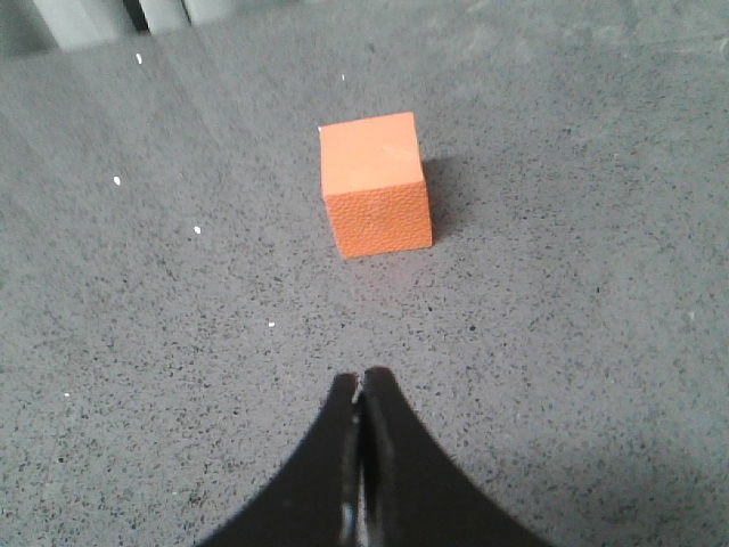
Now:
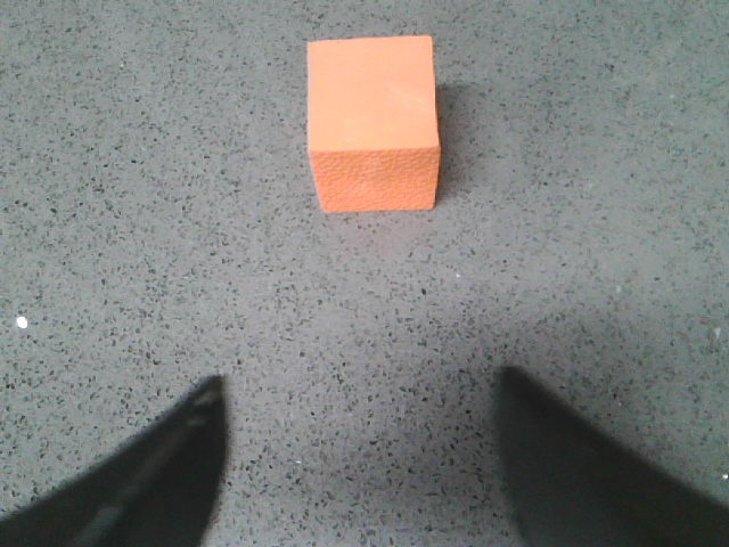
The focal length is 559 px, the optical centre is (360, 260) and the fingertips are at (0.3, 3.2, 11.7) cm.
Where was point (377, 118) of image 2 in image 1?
[375, 168]
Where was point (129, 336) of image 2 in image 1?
[184, 368]
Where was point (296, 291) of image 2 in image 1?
[322, 319]
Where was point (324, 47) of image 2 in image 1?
[332, 128]
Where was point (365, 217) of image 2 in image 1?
[376, 258]
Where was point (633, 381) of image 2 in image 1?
[622, 361]
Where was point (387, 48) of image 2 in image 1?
[380, 123]
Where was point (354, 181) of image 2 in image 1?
[363, 222]
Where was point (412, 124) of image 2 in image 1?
[402, 168]
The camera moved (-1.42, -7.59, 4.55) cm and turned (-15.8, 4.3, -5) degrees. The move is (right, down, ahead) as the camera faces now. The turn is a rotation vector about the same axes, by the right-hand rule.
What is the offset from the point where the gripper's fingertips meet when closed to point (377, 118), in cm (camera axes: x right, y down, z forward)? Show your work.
In image 1: (375, 168)
Lens distortion: small
Corrected for the turn = (375, 168) rotated by (15.8, -4.3, 5) degrees = (348, -2)
Shift in y = -2 − 118 = -120 px
Pixels from centre = -2 − 260 = -262 px
Depth = (focal length × move down − pixels from centre × move ahead) / shift = (559 × (-7.59) − (-262) × 4.55) / (-120) = (-4242.81 − (-1192.1)) / (-120) = -3050.71 / (-120) = 25.4 cm
Right of the camera = (x − centre x) × depth / focal length = (377 − 360) × 25.4 / 559 = 0.8 cm
Down from the camera = (y − centre y) × depth / focal length = (118 − 260) × 25.4 / 559 = -6.5 cm
Offset = (right, down, depth) − fingertips = (0.8, -6.5, 25.4) − (0.3, 3.2, 11.7) = (0.5, -9.7, 13.7) cm
Between the fingers? no
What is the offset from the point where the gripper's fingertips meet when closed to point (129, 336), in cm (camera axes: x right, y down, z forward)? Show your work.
In image 1: (184, 368)
Lens distortion: small
Corrected for the turn = (184, 368) rotated by (15.8, -4.3, 5) degrees = (137, 195)
Shift in y = 195 − 336 = -141 px
Pixels from centre = 195 − 260 = -65 px
Depth = (focal length × move down − pixels from centre × move ahead) / shift = (559 × (-7.59) − (-65) × 4.55) / (-141) = (-4242.81 − (-295.75)) / (-141) = -3947.06 / (-141) = 28.0 cm
Right of the camera = (x − centre x) × depth / focal length = (129 − 360) × 28.0 / 559 = -11.6 cm
Down from the camera = (y − centre y) × depth / focal length = (336 − 260) × 28.0 / 559 = 3.8 cm
Offset = (right, down, depth) − fingertips = (-11.6, 3.8, 28.0) − (0.3, 3.2, 11.7) = (-11.9, 0.6, 16.3) cm
Between the fingers? no
